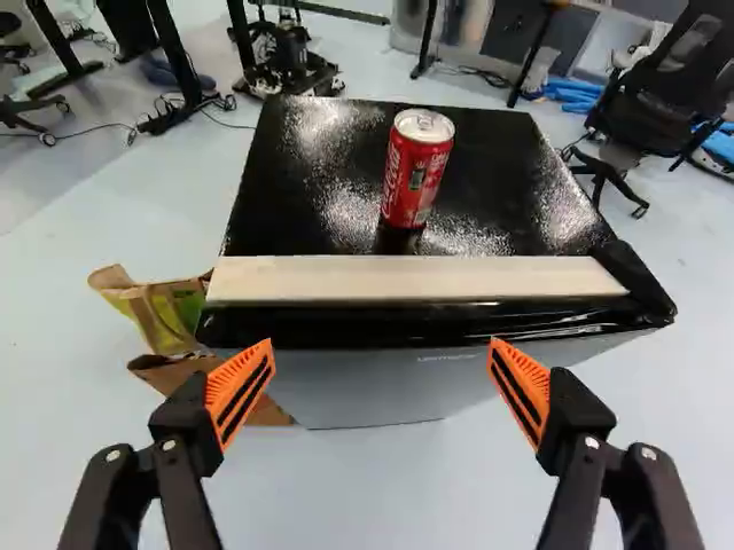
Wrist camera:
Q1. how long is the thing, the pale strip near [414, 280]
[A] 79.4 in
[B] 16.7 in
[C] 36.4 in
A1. [B]

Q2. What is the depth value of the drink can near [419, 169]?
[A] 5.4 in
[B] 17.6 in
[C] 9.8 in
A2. [C]

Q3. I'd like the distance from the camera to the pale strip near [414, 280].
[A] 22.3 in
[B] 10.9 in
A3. [B]

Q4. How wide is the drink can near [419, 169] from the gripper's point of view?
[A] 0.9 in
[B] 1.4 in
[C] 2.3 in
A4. [C]

